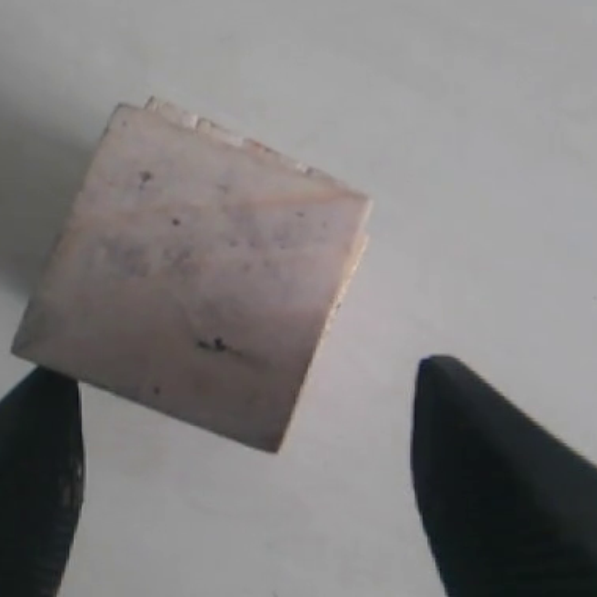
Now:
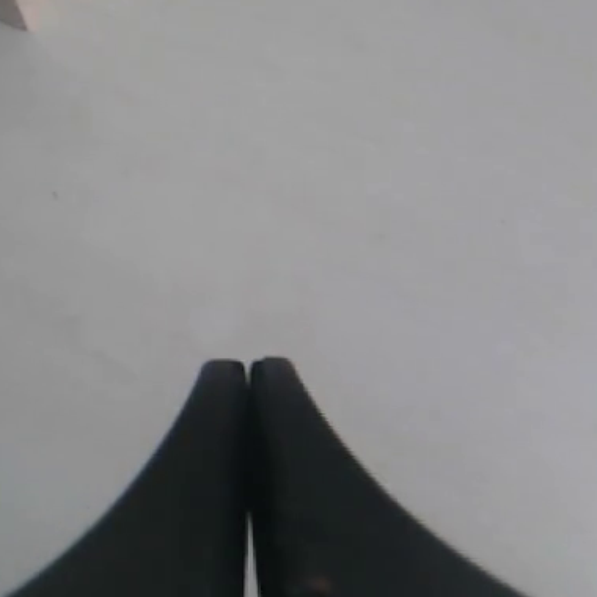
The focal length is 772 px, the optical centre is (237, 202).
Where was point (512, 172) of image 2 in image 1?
out of view
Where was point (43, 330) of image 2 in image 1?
out of view
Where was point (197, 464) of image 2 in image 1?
on the gripper
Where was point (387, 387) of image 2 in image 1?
out of view
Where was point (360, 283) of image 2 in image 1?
out of view
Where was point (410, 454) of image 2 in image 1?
out of view
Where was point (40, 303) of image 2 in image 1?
out of view
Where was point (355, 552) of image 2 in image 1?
on the gripper
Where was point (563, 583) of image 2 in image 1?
out of view
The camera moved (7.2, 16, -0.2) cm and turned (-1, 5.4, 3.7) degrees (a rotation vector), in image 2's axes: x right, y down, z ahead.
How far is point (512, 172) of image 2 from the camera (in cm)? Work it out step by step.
In image 1: out of view, so can't triangulate
Estimated depth ≈ 35.2 cm
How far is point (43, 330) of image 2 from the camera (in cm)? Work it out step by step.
In image 1: out of view, so can't triangulate
Estimated depth ≈ 32.0 cm
